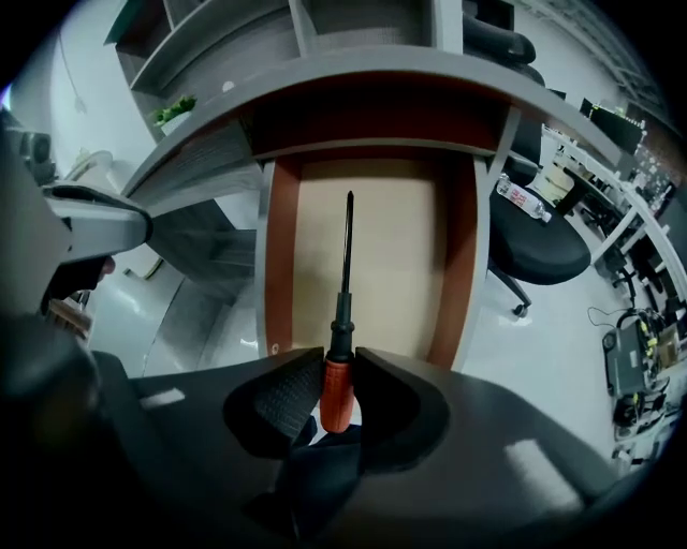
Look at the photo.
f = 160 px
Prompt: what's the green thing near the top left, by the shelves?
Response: a small potted plant

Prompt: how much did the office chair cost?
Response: can't tell from the photo

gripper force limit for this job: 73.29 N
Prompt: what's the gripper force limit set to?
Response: 73.29 N

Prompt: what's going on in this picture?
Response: a gripper is holding a screwdriver with a red handle over an open, empty-looking drawer, with a black chair and cluttered tables off to the right.

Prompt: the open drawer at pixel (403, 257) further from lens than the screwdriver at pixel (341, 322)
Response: yes

